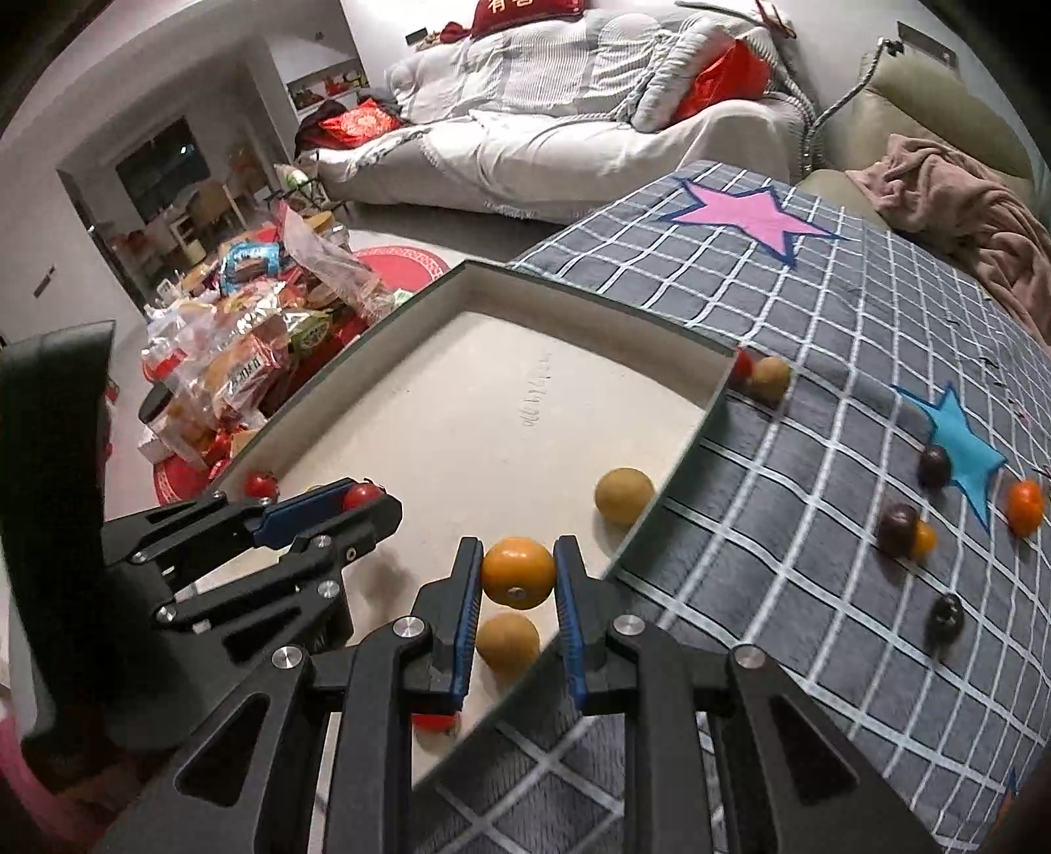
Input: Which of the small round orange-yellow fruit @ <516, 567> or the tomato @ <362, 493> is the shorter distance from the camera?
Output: The small round orange-yellow fruit.
